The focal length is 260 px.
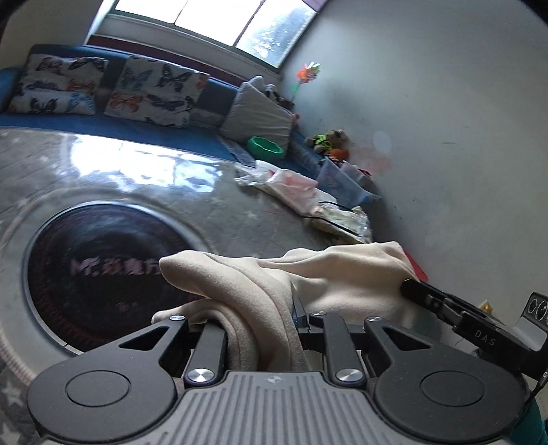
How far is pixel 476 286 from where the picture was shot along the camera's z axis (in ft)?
4.015

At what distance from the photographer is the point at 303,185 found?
1.919 ft

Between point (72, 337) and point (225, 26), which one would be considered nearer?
point (72, 337)

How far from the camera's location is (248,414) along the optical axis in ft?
0.155

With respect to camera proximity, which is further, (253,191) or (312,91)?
(312,91)

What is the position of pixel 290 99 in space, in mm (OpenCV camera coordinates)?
(154, -1494, 2394)

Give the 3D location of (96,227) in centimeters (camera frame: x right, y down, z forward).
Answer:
(-23.2, -1.7, 27.1)

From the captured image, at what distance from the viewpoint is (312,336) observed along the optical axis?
9.7 cm

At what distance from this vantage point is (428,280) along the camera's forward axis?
1.475 meters

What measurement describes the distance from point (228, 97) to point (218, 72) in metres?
0.536

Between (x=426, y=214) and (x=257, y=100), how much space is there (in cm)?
152.3

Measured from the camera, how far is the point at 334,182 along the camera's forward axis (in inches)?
67.84

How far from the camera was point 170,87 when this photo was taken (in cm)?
137.0

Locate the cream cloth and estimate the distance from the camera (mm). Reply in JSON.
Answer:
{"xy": [260, 284], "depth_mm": 115}

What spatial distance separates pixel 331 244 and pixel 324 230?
0.118ft

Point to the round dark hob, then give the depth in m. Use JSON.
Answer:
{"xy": [100, 271], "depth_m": 0.236}

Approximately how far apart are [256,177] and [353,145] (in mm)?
1612

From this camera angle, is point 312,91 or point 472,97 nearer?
point 472,97

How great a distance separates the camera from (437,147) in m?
1.414
